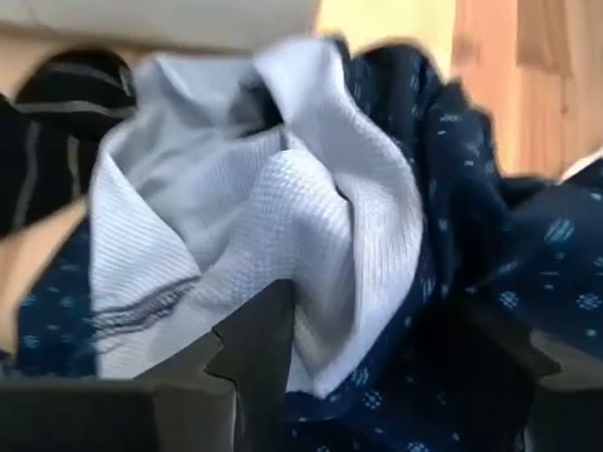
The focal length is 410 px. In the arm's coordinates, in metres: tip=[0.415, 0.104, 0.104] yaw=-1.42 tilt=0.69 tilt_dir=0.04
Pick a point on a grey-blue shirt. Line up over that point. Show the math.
Grey-blue shirt: at (275, 220)
Spot straight below the gripper: (355, 296)
Offset right in the picture ≈ -0.021 m
Offset up in the picture ≈ 0.018 m
Picture right, in the arm's axes = (cos(yaw), sin(yaw)) = (cos(-1.42), sin(-1.42)) = (0.150, -0.989)
Picture up, in the arm's axes = (-sin(yaw), cos(yaw)) = (0.989, 0.150)
Move = offset right * picture right + offset up * picture up = -0.021 * (0.150, -0.989) + 0.018 * (0.989, 0.150) = (0.015, 0.023) m
New position = tip + move = (0.415, 0.104) + (0.015, 0.023) = (0.430, 0.127) m
Length of the move = sqrt(0.015^2 + 0.023^2) = 0.027 m
Lined up already (within 0.02 m)? 0.027 >= 0.02, so no
